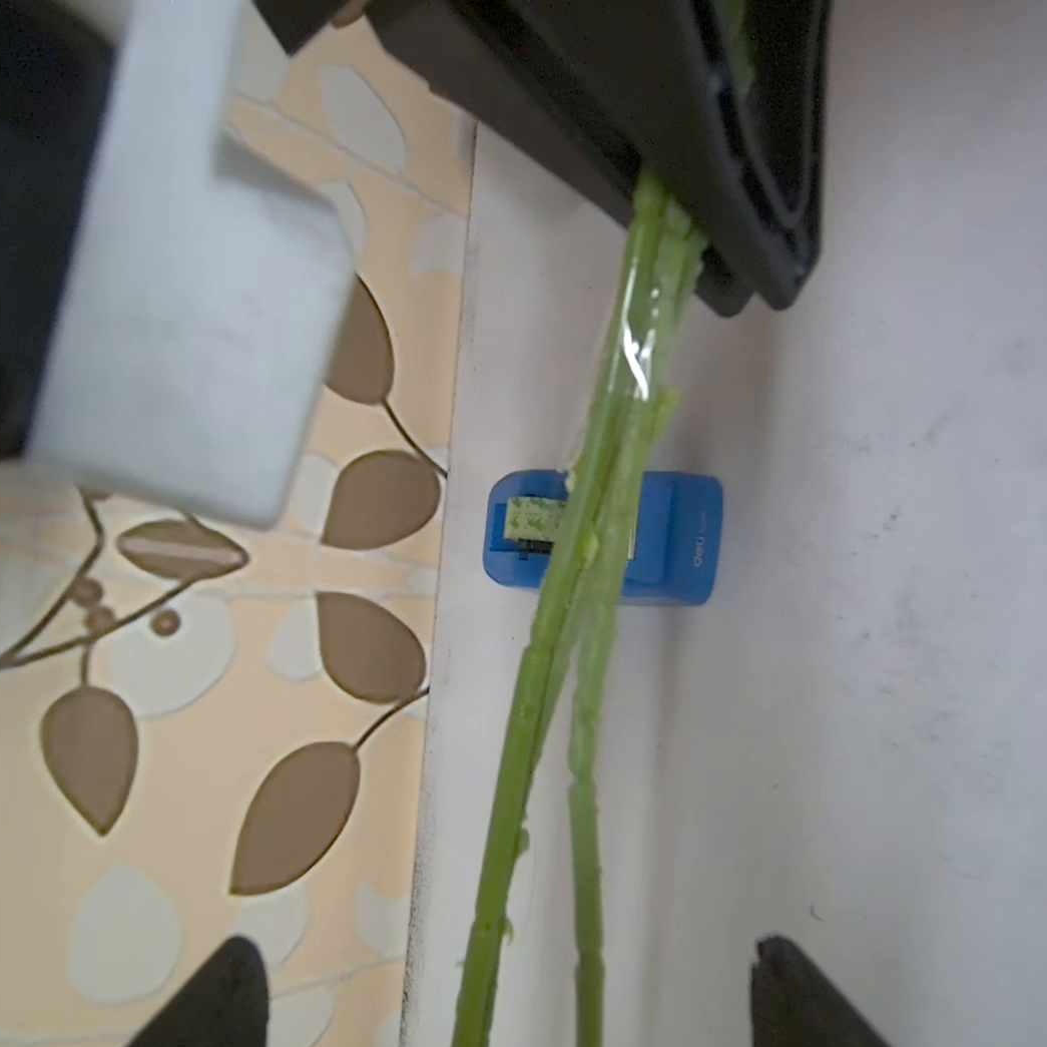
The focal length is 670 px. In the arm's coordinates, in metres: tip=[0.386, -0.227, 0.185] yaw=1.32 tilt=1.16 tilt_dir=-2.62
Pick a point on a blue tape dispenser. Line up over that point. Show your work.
Blue tape dispenser: at (677, 532)
Spot straight below the gripper: (1039, 883)
Error right in the picture ≈ -0.094 m
Error up in the picture ≈ 0.118 m
Picture right, in the arm's axes = (cos(yaw), sin(yaw)) = (cos(1.32), sin(1.32)) = (0.248, 0.969)
Picture up, in the arm's axes = (-sin(yaw), cos(yaw)) = (-0.969, 0.248)
Move = error right * picture right + error up * picture up = -0.094 * (0.248, 0.969) + 0.118 * (-0.969, 0.248) = (-0.138, -0.062) m
Target = tip + move = (0.386, -0.227) + (-0.138, -0.062) = (0.248, -0.289) m
Length of the move = sqrt((-0.138)^2 + (-0.062)^2) = 0.151 m
Lined up before the move (within 0.02 m)? 0.151 >= 0.02, so no
